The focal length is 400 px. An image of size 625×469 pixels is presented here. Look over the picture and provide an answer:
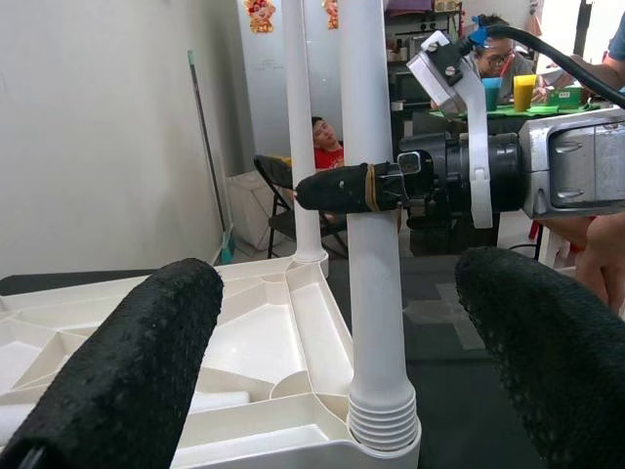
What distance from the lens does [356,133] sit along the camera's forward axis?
0.797 ft

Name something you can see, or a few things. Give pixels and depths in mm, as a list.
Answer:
- held leg (375, 292): 263 mm

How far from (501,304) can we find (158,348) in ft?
0.22

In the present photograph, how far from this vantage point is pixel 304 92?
525mm

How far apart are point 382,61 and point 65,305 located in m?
0.50

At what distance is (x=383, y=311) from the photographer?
0.27m

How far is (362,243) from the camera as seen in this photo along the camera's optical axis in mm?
254

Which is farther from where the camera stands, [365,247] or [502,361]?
[365,247]

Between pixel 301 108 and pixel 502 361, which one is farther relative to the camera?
pixel 301 108

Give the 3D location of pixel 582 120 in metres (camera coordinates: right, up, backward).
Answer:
(0.136, 0.058, -0.202)

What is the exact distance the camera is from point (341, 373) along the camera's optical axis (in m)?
0.38

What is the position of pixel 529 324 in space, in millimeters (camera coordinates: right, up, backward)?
(40, -17, -74)

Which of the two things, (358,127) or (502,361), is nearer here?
(502,361)

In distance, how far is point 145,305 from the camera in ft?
0.23

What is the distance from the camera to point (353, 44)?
0.23 metres

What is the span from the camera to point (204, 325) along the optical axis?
0.09 metres

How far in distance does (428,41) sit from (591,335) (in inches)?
7.82

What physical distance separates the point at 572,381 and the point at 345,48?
0.725ft
